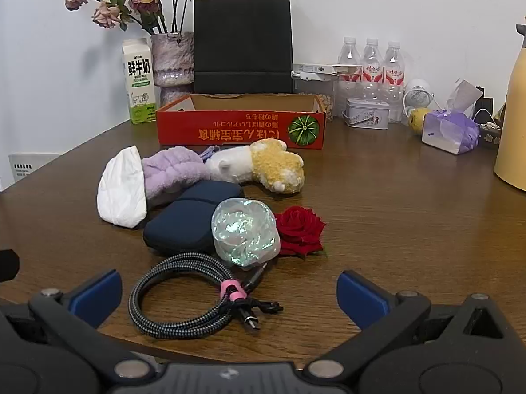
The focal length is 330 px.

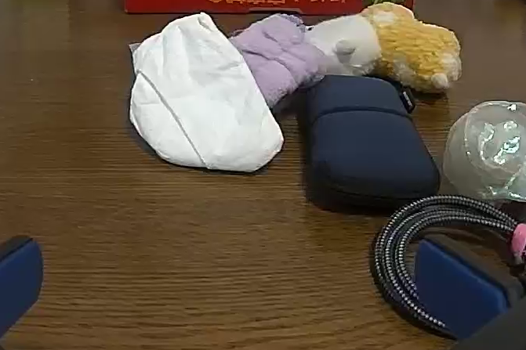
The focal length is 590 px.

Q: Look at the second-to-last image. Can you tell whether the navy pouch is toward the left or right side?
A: left
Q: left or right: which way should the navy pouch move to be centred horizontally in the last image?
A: left
